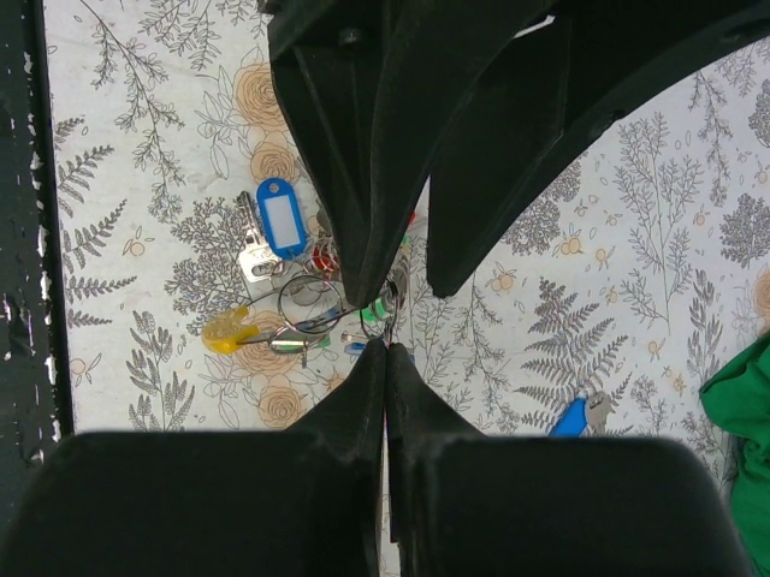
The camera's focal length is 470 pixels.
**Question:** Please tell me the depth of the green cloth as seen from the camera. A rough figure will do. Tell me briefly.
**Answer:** 379mm from the camera.

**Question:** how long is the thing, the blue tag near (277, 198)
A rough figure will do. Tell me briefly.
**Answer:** 48mm end to end.

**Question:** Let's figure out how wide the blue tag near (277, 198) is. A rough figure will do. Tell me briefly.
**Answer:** Approximately 22mm.

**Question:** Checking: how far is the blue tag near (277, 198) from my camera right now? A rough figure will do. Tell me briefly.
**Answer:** 278mm from the camera.

